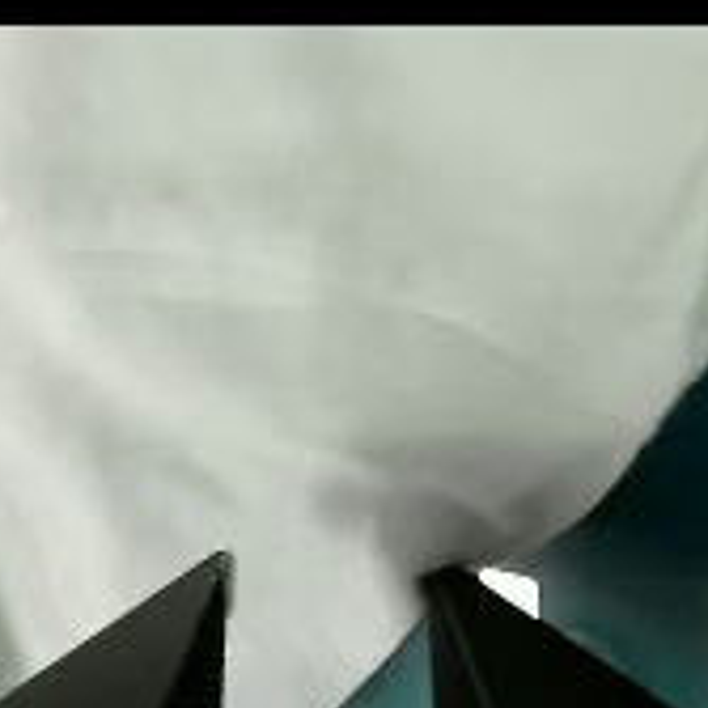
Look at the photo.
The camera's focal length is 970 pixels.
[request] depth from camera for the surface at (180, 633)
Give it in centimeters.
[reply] 12.8 cm
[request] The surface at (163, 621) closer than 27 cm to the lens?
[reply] yes
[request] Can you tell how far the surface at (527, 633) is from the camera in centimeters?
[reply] 13.2 cm
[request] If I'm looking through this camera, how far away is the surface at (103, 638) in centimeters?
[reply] 12.5 cm
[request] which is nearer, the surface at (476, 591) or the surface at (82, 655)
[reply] the surface at (82, 655)
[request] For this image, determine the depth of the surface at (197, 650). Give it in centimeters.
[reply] 13.2 cm
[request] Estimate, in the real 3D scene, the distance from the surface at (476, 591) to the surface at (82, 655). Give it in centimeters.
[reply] 6.0 cm
